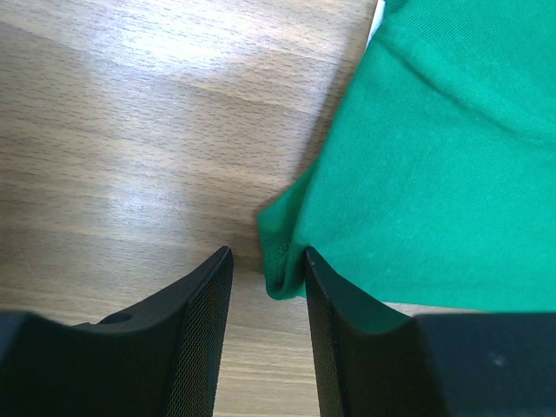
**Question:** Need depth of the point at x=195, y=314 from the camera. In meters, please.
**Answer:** 0.086 m

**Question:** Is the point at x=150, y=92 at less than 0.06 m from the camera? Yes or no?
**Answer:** no

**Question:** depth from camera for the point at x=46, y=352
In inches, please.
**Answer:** 1.5 in

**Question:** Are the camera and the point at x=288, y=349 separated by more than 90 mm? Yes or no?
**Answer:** yes

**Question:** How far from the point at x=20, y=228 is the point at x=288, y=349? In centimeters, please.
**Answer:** 13.4 cm

